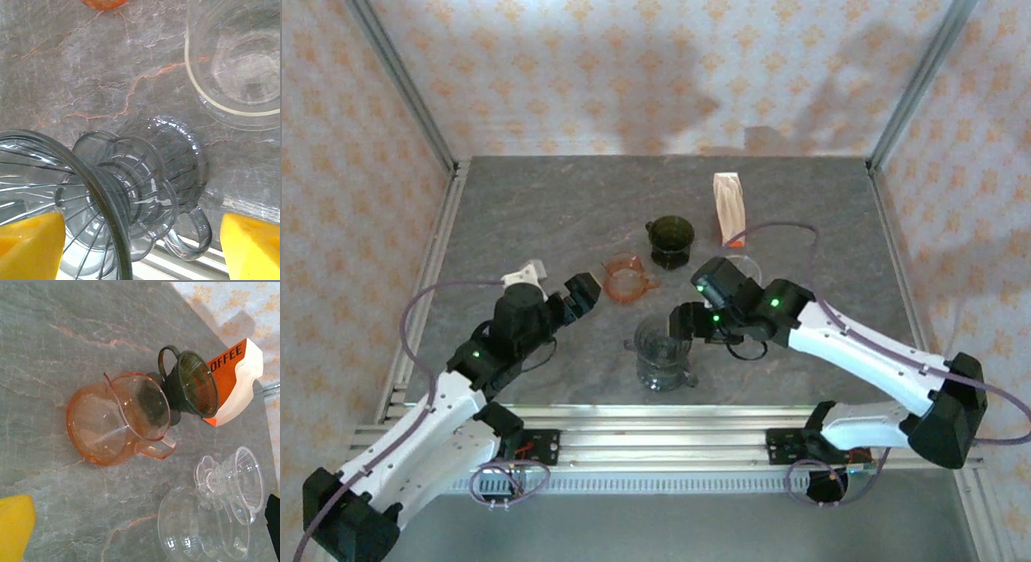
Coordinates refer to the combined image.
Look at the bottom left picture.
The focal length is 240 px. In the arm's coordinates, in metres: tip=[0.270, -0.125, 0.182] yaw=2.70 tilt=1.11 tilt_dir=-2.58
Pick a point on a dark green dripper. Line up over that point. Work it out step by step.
Dark green dripper: pixel (191, 382)
Going straight down, the gripper lands at: (5, 512)
Gap right in the picture ~ 0.219 m
Gap up in the picture ~ 0.202 m
Picture right, in the arm's axes = (cos(yaw), sin(yaw)) = (cos(2.70), sin(2.70)) = (-0.904, 0.427)
Picture up, in the arm's axes = (-sin(yaw), cos(yaw)) = (-0.427, -0.904)
Move = gap right * picture right + gap up * picture up = 0.219 * (-0.904, 0.427) + 0.202 * (-0.427, -0.904) = (-0.284, -0.089) m
Target = tip + move = (0.270, -0.125) + (-0.284, -0.089) = (-0.014, -0.214) m
Length of the move = sqrt((-0.284)**2 + (-0.089)**2) = 0.298 m
Lined up before moving (within 0.02 m)? 0.298 >= 0.02, so no
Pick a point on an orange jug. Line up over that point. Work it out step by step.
Orange jug: pixel (107, 424)
Going straight down, the gripper lands at: (5, 512)
Gap right in the picture ~ 0.076 m
Gap up in the picture ~ 0.095 m
Picture right, in the arm's axes = (cos(yaw), sin(yaw)) = (cos(2.70), sin(2.70)) = (-0.904, 0.427)
Picture up, in the arm's axes = (-sin(yaw), cos(yaw)) = (-0.427, -0.904)
Move = gap right * picture right + gap up * picture up = 0.076 * (-0.904, 0.427) + 0.095 * (-0.427, -0.904) = (-0.109, -0.053) m
Target = tip + move = (0.270, -0.125) + (-0.109, -0.053) = (0.161, -0.178) m
Length of the move = sqrt((-0.109)**2 + (-0.053)**2) = 0.121 m
Lined up before moving (within 0.02 m)? 0.121 >= 0.02, so no
